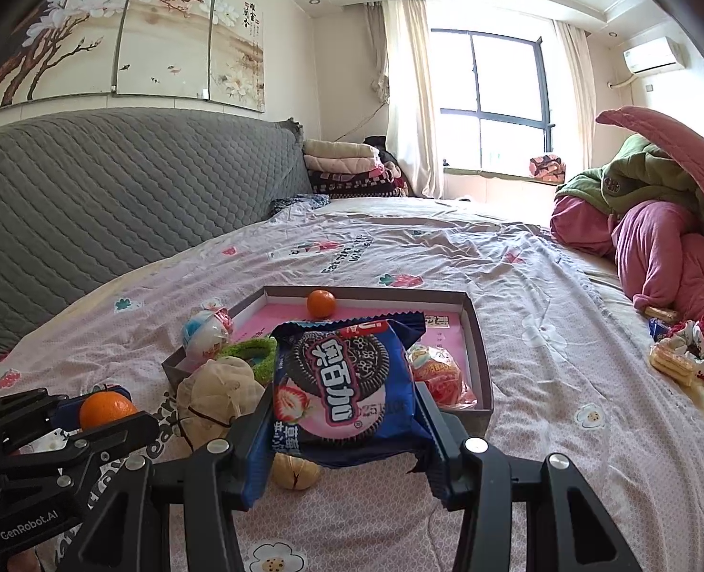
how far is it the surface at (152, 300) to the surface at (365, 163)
My estimate is 66.4 in.
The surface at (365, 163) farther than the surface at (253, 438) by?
The surface at (365, 163) is 69.6 in farther back.
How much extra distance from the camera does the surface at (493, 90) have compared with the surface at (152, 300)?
By about 84.5 in.
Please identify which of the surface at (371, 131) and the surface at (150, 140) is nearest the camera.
The surface at (150, 140) is nearer the lens.
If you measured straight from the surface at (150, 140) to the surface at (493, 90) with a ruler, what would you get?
Around 139.4 in, point to point.
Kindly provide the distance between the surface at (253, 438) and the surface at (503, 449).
Best guess: 7.3 in.
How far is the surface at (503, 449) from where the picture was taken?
It's about 6.7 in away.
